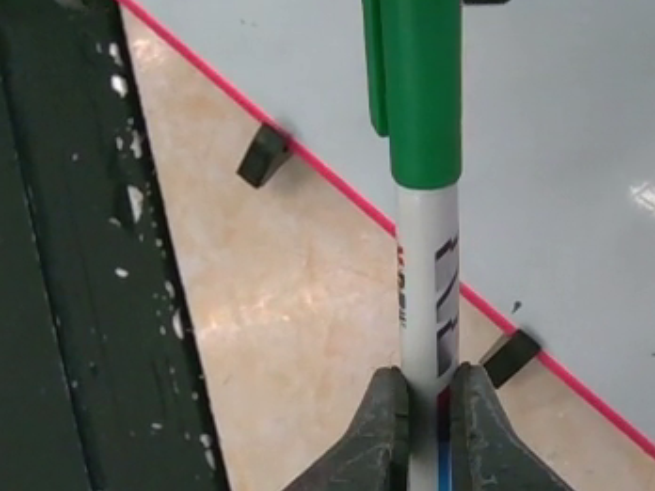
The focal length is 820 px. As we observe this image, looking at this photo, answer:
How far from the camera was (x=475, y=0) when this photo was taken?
0.503 feet

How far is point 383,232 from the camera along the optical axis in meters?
0.400

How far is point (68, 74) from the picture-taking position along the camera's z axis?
444 mm

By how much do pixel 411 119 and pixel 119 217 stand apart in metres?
0.335

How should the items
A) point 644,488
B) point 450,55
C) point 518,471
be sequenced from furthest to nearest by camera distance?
point 644,488 → point 450,55 → point 518,471

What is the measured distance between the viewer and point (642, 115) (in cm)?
26.4

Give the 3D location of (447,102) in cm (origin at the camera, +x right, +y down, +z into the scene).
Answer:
(1.7, -2.0, 11.6)

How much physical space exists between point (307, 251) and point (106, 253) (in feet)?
0.338

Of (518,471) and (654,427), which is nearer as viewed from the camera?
(518,471)

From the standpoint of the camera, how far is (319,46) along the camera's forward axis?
0.346 metres

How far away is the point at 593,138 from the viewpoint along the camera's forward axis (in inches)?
11.05

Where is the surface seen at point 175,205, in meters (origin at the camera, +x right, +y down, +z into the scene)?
(-0.074, -0.019, 0.426)

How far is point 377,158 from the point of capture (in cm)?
35.3

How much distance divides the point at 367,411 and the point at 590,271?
0.727ft

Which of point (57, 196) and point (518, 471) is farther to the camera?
point (57, 196)

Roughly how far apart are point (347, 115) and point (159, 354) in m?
0.157

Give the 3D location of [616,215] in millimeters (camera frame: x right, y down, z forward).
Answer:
(107, -11, 290)

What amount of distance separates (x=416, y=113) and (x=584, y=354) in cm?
24.2

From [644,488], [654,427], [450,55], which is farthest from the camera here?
[644,488]

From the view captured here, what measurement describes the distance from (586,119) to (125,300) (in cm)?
25.1

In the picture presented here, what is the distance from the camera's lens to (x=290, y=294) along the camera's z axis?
408 mm

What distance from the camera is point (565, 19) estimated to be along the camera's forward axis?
26.7 cm

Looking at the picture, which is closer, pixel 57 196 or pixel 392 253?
pixel 392 253
